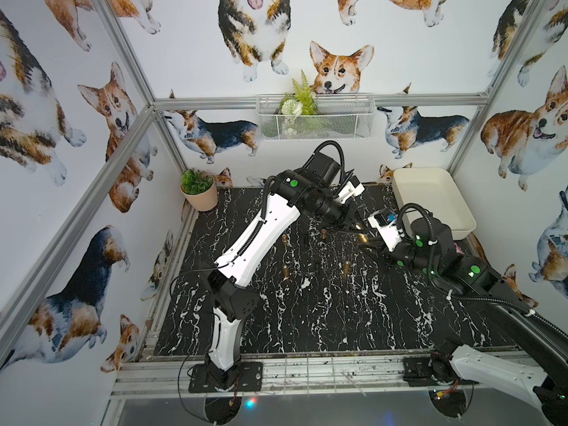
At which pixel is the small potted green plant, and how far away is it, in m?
(199, 188), 1.052 m
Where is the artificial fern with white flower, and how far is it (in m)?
(301, 101), 0.832 m
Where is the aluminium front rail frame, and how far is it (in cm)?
(343, 375), 76.2 cm
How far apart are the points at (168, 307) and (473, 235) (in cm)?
118.7
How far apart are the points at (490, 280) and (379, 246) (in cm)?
21.7
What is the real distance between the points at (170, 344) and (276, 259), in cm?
42.0
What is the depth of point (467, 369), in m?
0.606
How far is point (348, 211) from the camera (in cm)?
60.5
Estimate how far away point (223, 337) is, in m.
0.574
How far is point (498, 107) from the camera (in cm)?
93.7
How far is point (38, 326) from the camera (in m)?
0.535
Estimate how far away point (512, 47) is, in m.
0.826
